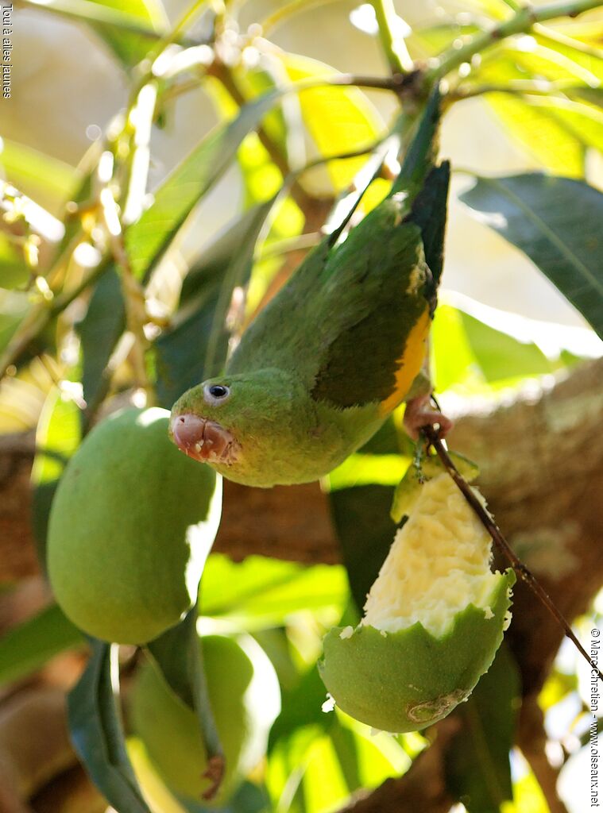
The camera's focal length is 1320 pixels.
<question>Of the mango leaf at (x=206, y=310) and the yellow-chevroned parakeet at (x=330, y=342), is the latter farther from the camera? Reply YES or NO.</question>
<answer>NO.</answer>
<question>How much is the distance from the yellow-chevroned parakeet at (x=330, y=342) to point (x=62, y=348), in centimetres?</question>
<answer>25.9</answer>
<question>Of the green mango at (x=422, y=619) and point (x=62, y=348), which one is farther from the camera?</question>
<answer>point (x=62, y=348)</answer>
